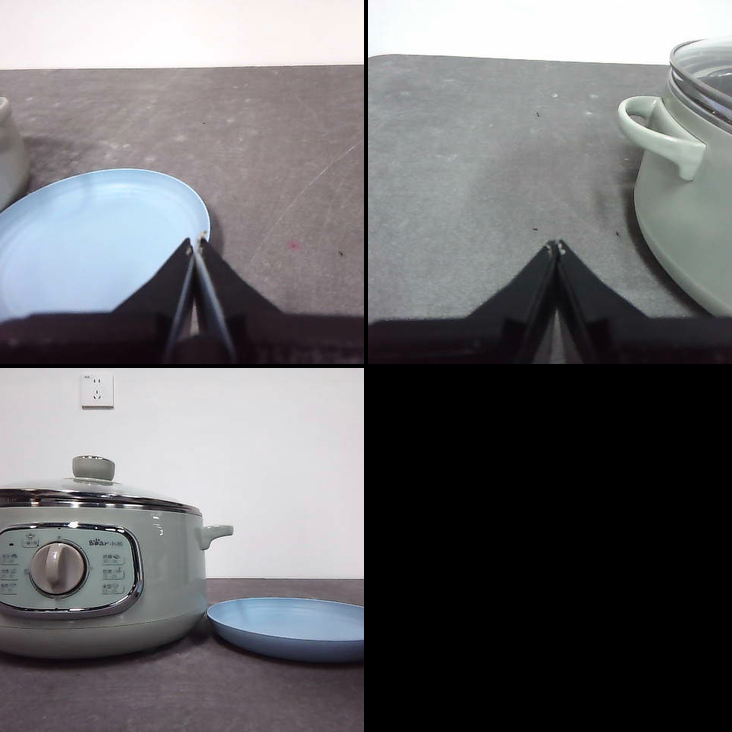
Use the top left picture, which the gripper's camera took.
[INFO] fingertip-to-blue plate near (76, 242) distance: 21 centimetres
